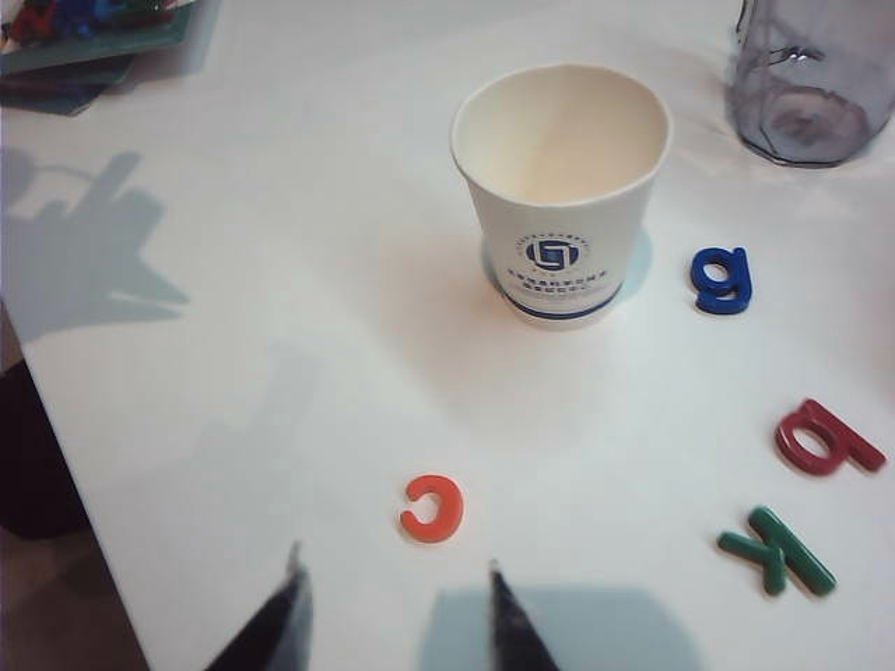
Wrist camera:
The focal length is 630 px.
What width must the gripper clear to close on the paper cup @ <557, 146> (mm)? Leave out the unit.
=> 67
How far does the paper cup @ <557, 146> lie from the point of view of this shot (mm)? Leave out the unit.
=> 257
